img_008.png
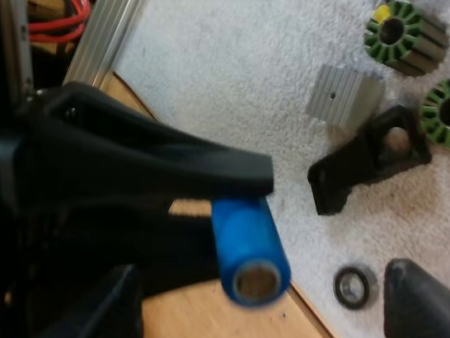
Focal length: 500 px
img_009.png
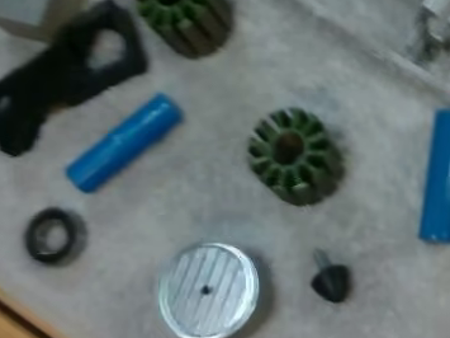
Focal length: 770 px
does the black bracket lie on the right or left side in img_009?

Left

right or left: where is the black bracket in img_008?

Right

